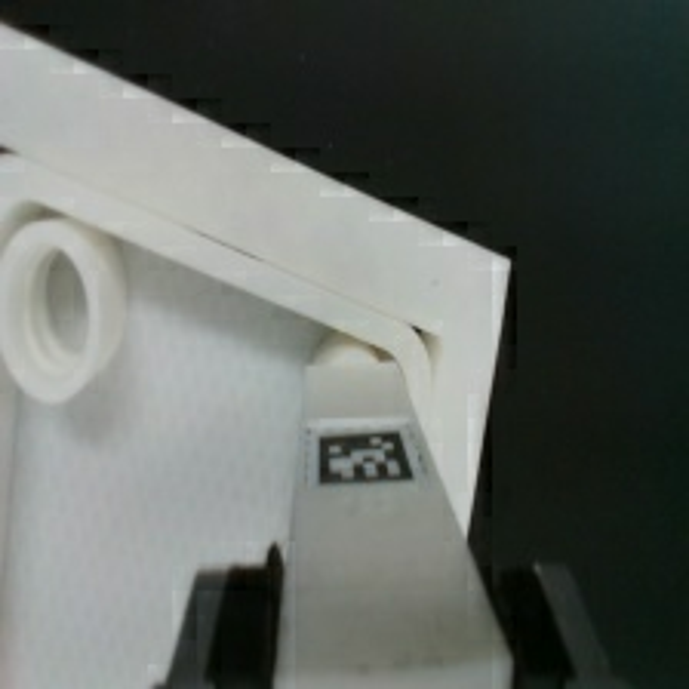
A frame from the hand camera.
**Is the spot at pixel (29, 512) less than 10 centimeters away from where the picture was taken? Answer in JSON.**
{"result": false}

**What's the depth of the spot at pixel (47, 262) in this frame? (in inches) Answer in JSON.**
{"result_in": 6.8}

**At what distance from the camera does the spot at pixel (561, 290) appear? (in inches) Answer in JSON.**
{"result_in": 7.8}

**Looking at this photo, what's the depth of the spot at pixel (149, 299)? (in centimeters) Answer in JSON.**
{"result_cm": 18.5}

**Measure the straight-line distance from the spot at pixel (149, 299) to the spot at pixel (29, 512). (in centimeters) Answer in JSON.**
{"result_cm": 6.7}

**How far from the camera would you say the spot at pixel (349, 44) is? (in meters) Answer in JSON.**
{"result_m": 0.183}

